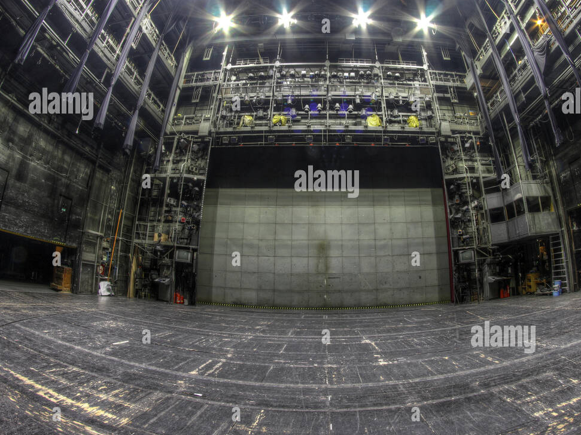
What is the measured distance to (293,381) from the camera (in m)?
3.00

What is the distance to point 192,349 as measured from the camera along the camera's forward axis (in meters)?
4.40

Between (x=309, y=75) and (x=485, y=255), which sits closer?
(x=485, y=255)

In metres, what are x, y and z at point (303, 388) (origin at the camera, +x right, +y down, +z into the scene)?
(0.19, 1.84, 2.79)

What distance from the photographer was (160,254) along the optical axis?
1421cm

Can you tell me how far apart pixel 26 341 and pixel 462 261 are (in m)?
14.8

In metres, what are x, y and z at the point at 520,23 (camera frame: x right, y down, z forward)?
(10.96, -9.21, 10.07)

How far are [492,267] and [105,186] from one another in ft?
69.1

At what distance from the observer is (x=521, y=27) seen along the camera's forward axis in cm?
980

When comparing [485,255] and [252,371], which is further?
[485,255]

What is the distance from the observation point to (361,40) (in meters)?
16.5

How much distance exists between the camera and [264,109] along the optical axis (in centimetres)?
1545

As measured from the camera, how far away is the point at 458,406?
209cm

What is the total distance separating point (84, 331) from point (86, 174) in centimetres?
1226

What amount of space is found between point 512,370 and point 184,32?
21.3 m

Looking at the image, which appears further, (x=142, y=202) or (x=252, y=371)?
(x=142, y=202)

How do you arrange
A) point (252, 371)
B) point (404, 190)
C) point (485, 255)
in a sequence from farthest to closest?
point (404, 190) → point (485, 255) → point (252, 371)

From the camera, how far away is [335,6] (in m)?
15.3

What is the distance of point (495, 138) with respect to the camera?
42.8ft

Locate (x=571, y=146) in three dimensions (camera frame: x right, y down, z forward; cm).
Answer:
(1458, -366, 1077)

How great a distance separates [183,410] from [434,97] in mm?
17138

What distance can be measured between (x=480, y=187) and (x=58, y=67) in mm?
20472

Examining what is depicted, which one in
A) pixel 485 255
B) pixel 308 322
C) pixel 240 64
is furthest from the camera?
pixel 240 64
